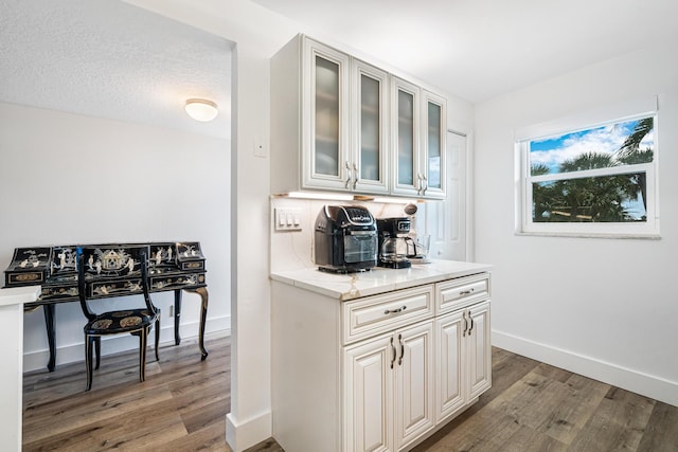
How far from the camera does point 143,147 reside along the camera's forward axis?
3.11m

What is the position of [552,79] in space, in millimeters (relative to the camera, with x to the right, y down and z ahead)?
(1800, -1233, 2611)

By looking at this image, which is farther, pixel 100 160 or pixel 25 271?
pixel 100 160

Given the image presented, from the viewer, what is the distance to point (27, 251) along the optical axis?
241cm

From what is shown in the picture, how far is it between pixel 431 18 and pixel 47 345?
3.92 metres

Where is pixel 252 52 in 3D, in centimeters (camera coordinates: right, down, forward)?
(-48, -97, 172)

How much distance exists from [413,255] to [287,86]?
1363 millimetres

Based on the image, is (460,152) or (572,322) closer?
(572,322)

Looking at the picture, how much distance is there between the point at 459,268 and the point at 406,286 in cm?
60

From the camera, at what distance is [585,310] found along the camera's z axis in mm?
2443

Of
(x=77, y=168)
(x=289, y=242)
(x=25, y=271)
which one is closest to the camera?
(x=289, y=242)

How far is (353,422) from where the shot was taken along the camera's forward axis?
131 cm

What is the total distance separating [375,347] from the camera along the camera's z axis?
55.2 inches

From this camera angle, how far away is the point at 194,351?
2.96 metres

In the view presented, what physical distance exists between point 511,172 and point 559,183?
0.39m

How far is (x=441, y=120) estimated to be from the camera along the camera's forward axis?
2.27 meters

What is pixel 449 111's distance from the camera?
9.66 ft

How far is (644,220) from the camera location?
7.30ft

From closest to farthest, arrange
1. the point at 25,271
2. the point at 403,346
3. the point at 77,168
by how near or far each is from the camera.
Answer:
the point at 403,346 < the point at 25,271 < the point at 77,168

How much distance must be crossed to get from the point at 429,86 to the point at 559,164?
1.32m

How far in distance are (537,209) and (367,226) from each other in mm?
1965

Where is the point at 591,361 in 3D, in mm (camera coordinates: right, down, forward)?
(1950, 1047, 2391)

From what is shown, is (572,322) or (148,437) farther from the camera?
(572,322)
